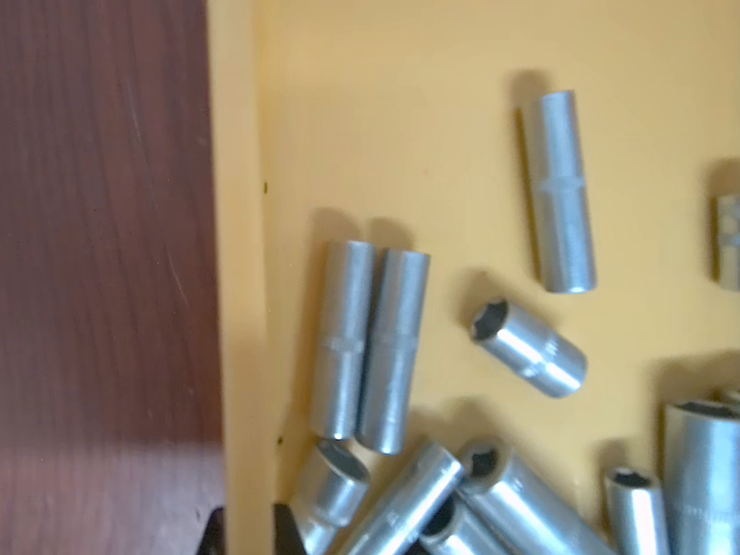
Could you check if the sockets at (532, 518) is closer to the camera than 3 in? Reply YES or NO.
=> NO
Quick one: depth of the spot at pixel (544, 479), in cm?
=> 15.0 cm
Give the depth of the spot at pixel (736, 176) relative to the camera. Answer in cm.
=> 15.6 cm
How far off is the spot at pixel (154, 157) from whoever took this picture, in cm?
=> 11.9 cm
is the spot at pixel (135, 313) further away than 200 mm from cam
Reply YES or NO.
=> NO
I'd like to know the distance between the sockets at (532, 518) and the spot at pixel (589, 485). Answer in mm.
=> 26 mm
